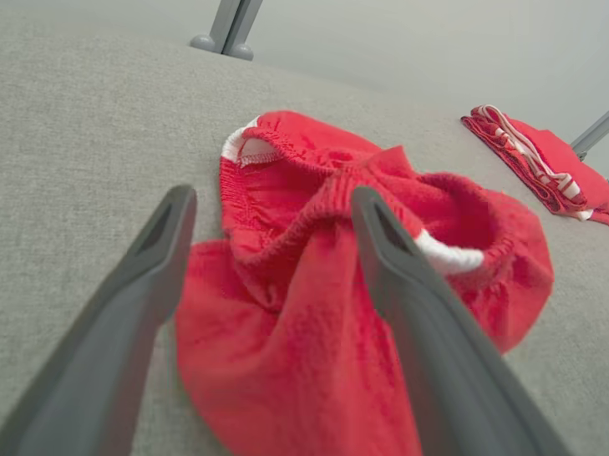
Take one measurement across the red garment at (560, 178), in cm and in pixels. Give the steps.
Physical size ≈ 19.6 cm
Endpoints: (487, 105), (606, 224)
Apparent size = sqrt((606 - 487)^2 + (224 - 105)^2) = 168 px
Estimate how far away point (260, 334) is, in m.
0.161
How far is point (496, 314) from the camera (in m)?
0.183
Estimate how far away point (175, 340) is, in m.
0.172
